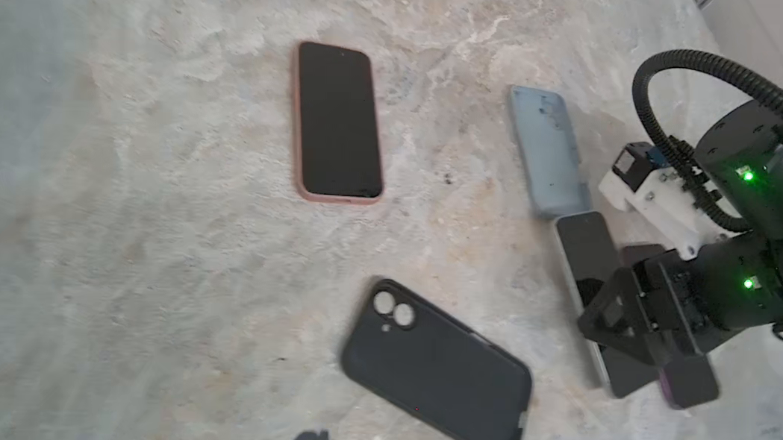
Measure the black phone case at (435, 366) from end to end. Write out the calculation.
True size ≈ 15.1 cm
Edges: (357, 320), (524, 420)
Apparent size = √((524 − 357)² + (420 − 320)²) = 195 px
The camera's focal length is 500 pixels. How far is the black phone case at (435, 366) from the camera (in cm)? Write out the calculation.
Distance from the camera = focal length × true size / apparent size = 500 × 15.1 / 195 = 38.7 cm
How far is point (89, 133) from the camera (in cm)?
35.4
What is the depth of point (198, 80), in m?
0.408
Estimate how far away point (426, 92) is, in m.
0.508
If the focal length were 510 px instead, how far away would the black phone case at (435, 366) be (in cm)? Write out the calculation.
Distance from the camera = focal length × true size / apparent size = 510 × 15.1 / 195 = 39.5 cm
